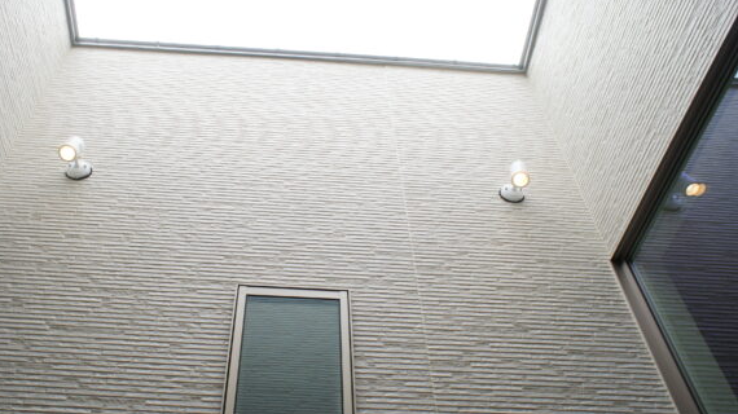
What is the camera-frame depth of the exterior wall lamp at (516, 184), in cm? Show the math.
Edge pixels: (524, 162), (505, 202)
Physical span parallel to the image plane ~ 18.7 cm
Span in pixels = sqrt((524 - 505)**2 + (202 - 162)**2) = 44 px
Focal length ~ 660 px
Distance from the camera = focal length * physical span / span in pixels = 660 * 18.7 / 44 = 280.5 cm
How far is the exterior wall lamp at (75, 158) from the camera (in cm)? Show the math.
Edge pixels: (68, 138), (84, 179)
Physical span parallel to the image plane ~ 18.5 cm
Span in pixels = sqrt((84 - 68)**2 + (179 - 138)**2) = 44 px
Distance from the camera = focal length * physical span / span in pixels = 660 * 18.5 / 44 = 277.5 cm
